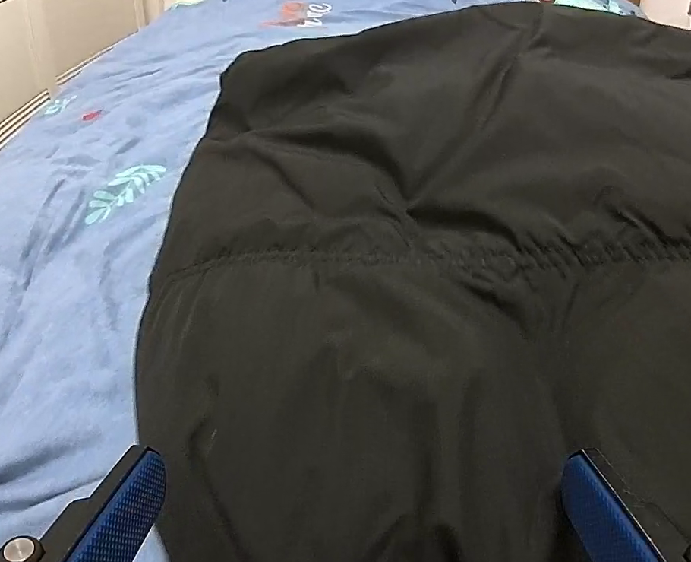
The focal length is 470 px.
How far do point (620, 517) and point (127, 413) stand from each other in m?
0.24

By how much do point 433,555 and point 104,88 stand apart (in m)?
0.77

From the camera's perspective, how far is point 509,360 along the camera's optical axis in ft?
0.40

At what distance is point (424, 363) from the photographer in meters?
0.12

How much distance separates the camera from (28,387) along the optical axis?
23.7 cm

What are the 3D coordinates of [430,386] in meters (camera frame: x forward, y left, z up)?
(0.118, -0.022, -0.027)

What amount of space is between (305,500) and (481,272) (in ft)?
0.28

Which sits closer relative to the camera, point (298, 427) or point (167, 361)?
point (298, 427)

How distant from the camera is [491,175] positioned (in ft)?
0.51

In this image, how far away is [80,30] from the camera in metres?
1.11

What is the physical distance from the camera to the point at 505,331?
0.13m

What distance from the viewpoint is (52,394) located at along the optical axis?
0.23 meters

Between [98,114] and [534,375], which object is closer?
[534,375]

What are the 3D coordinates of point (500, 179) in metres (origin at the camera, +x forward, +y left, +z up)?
(0.153, -0.053, 0.035)

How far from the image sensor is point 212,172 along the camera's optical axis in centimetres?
21.6

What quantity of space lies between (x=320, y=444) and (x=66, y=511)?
70 millimetres

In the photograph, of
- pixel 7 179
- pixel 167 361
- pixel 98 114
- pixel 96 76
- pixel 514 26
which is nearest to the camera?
pixel 167 361

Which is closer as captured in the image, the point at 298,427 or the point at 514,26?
the point at 298,427

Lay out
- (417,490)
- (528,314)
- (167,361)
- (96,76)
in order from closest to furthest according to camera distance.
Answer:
(417,490)
(528,314)
(167,361)
(96,76)

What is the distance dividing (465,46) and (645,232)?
0.13m

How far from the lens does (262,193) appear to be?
0.612ft

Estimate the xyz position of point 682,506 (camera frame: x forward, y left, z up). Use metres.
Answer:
(0.104, -0.104, -0.068)

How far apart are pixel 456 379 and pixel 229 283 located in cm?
8.6
